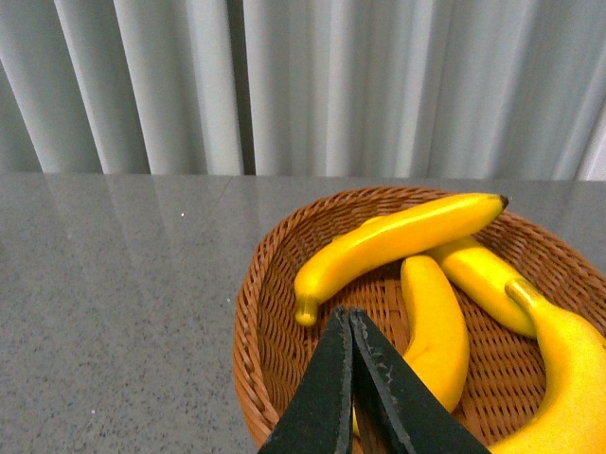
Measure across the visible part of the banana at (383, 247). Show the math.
Actual size ≈ 17.9 cm
Edges: (296, 297), (479, 193)
Apparent size = √((479 − 296)² + (297 − 193)²) = 210 px
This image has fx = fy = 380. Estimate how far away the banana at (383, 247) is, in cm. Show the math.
Depth = focal length × actual size ÷ apparent size = 380 × 17.9 ÷ 210 = 32.4 cm
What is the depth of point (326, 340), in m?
0.08
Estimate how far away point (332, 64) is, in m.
0.54
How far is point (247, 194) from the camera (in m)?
0.56
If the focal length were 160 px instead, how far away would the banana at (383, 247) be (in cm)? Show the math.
Depth = focal length × actual size ÷ apparent size = 160 × 17.9 ÷ 210 = 13.6 cm
